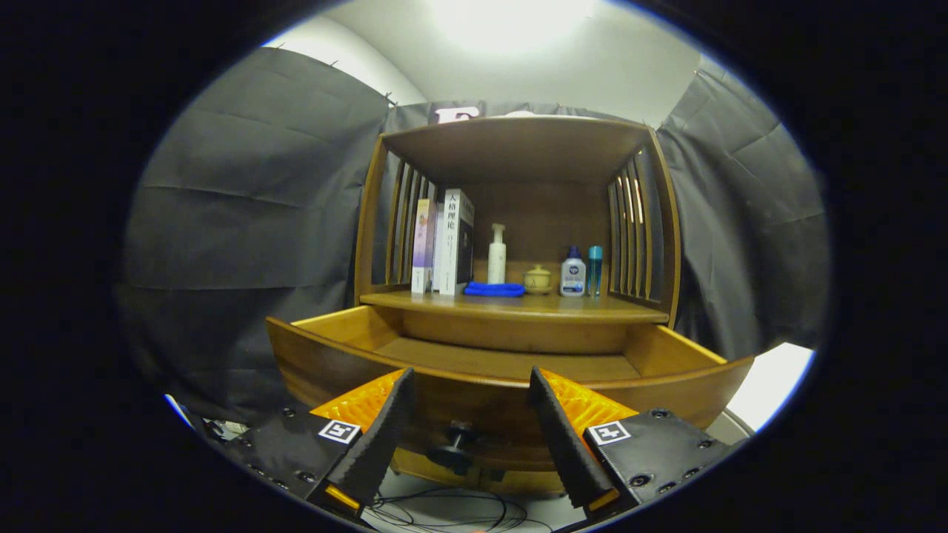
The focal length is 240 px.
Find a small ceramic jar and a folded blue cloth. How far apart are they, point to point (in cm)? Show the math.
Small ceramic jar: at (538, 280), depth ≈ 58.0 cm
Folded blue cloth: at (494, 289), depth ≈ 53.8 cm
Gap across the image ≈ 11.2 cm
Depth gap = 58.0 - 53.8 = 4.2 cm
Total distance = √(gap across the image² + depth gap²) = √(11.2² + 4.2²) = 12.0 cm
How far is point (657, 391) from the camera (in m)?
0.133
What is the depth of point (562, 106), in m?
1.162
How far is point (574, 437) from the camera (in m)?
0.066
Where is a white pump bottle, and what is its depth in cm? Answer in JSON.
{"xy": [497, 255], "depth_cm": 59.2}
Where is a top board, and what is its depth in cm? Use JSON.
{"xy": [518, 141], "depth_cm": 43.1}
